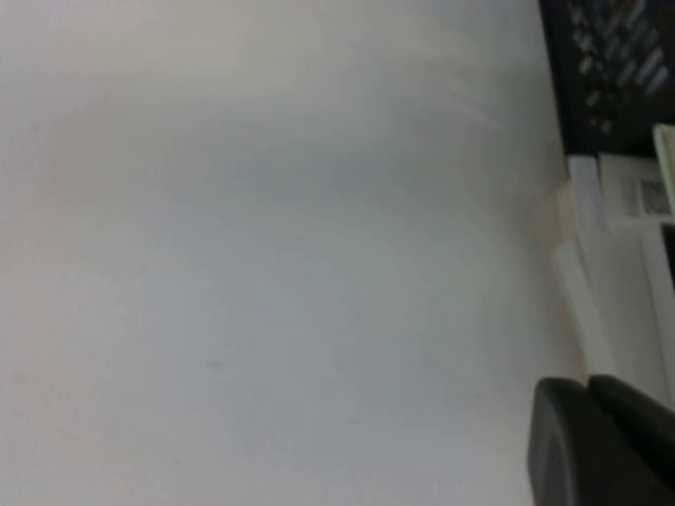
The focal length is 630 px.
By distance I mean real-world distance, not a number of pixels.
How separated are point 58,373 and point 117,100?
0.159 metres

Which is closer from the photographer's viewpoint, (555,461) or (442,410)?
(555,461)

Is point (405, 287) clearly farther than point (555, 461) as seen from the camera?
Yes

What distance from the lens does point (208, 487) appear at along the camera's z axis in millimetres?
291

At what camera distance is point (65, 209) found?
329mm

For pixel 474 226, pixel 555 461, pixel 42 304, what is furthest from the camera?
pixel 474 226

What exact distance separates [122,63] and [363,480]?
26.9cm

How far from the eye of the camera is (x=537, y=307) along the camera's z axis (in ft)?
1.210

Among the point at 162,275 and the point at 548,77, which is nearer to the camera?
the point at 162,275

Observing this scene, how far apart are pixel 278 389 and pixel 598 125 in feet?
0.835

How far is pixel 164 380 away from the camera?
0.305m

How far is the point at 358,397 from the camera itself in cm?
32.2

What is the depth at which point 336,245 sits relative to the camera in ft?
1.169

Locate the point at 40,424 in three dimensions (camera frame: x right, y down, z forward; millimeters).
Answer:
(-130, 72, 284)

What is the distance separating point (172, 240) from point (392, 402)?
5.60 inches

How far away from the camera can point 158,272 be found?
0.326 meters

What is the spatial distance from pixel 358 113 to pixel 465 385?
179 mm

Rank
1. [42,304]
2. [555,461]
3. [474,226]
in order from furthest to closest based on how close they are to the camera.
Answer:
[474,226]
[42,304]
[555,461]

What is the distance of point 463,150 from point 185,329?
8.20 inches

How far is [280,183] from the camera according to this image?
0.365m

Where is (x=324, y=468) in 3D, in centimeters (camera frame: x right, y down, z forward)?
(-0.4, 9.9, 30.5)

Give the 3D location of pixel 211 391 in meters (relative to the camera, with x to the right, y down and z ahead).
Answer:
(-0.059, 0.063, 0.308)

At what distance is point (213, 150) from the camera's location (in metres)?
0.365
